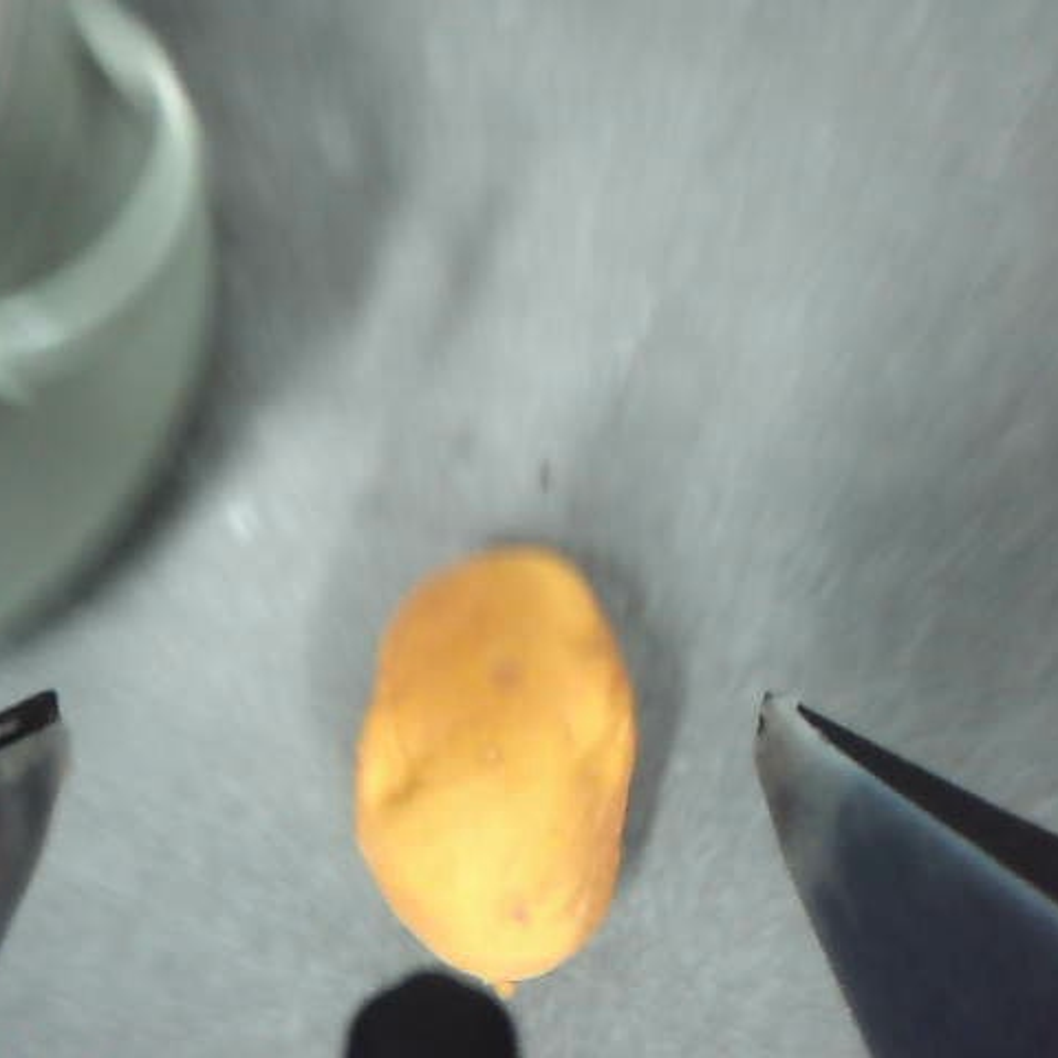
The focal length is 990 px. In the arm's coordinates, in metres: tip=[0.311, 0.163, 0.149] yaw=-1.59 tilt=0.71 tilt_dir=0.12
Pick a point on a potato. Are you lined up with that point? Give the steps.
Potato: at (499, 761)
Where the gripper would land if lowered vertically: (452, 768)
Gap right in the picture ≈ 0.010 m
Gap up in the picture ≈ 0.002 m
Picture right, in the arm's axes = (cos(yaw), sin(yaw)) = (cos(-1.59), sin(-1.59)) = (-0.019, -1.000)
Picture up, in the arm's axes = (-sin(yaw), cos(yaw)) = (1.000, -0.019)
Move = gap right × picture right + gap up × picture up = 0.010 × (-0.019, -1.000) + 0.002 × (1.000, -0.019) = (0.002, -0.010) m
New position = tip + move = (0.311, 0.163) + (0.002, -0.010) = (0.313, 0.153) m
Length of the move = √(0.002² + (-0.010)²) = 0.010 m
Lined up (within 0.02 m)? 0.010 < 0.02, so yes
